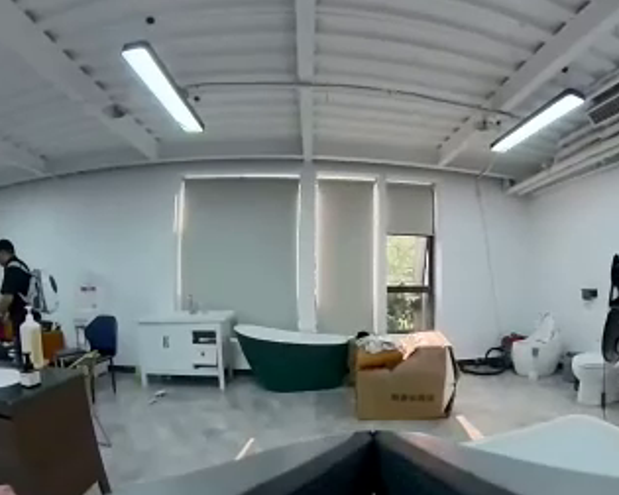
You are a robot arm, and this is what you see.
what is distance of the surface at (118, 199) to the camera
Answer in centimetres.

385.6 cm

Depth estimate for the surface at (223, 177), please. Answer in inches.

160.1 in

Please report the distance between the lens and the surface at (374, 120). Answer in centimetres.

328.2 cm

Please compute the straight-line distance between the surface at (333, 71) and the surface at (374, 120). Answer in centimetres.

100.2 cm

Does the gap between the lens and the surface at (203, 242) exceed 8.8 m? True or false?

False

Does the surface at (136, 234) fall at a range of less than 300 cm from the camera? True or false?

False

